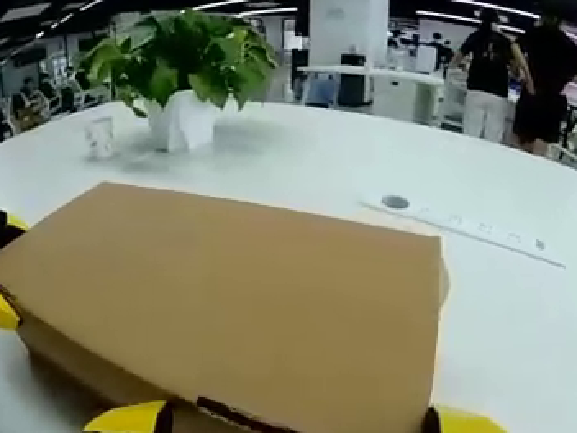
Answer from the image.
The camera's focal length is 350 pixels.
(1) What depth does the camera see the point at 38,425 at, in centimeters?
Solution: 16.1 centimeters
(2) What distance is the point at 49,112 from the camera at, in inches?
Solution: 183.1 inches
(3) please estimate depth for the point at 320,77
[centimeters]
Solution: 401.2 centimeters
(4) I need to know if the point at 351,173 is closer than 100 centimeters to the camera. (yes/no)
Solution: yes
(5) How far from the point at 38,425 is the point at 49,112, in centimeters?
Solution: 622.2 centimeters
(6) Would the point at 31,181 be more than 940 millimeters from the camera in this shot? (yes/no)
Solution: no
